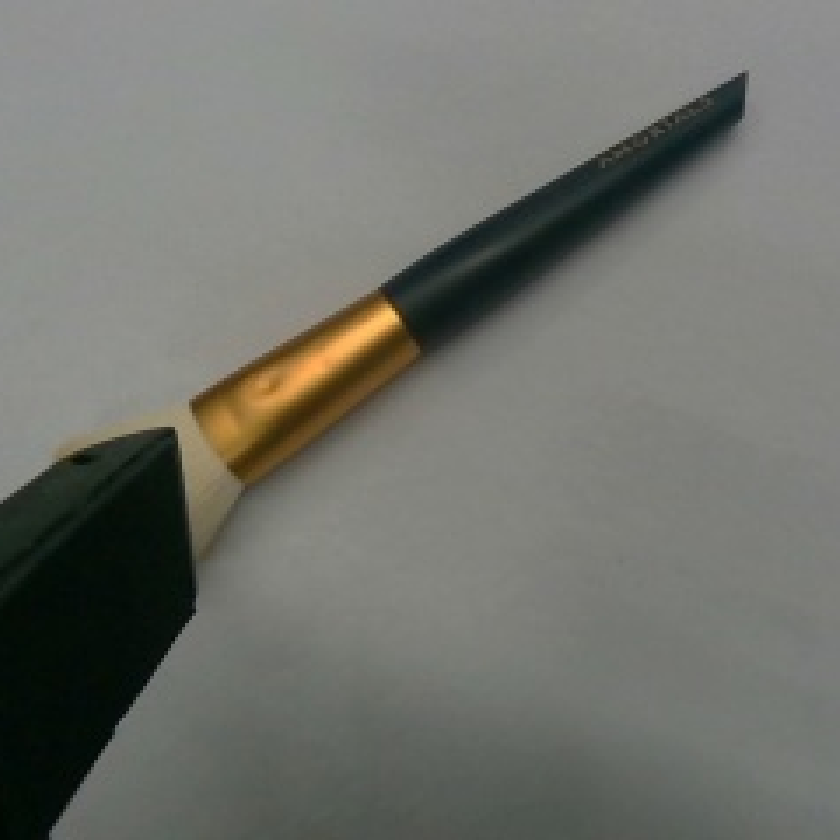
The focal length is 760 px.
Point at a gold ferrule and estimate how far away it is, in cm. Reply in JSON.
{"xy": [264, 411], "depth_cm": 15.4}
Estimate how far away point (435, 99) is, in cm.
18.7
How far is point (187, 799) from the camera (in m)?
0.153
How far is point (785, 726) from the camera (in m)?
0.148
